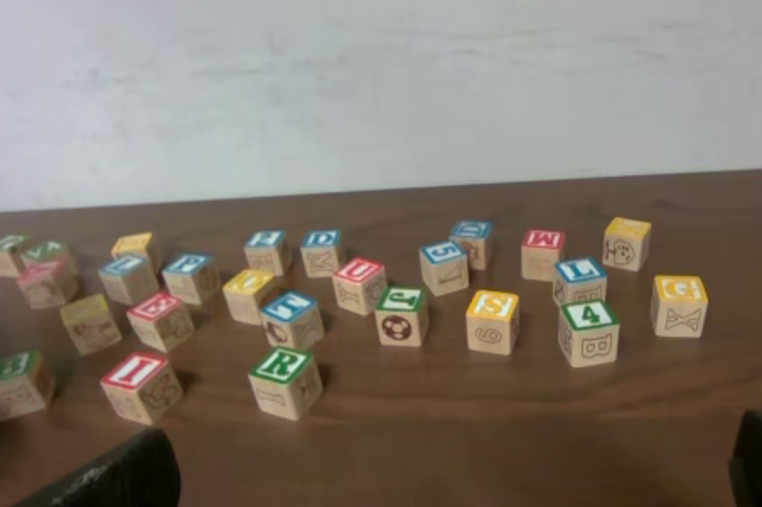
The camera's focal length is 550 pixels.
Planning a pinch grasp: is the block @ (285, 378) narrower than the 6 centimeters finger gap? Answer in JSON.
=> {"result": true}
what depth is the block @ (285, 378) at
Give it in centimeters. Answer in JSON.
=> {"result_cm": 32.0}
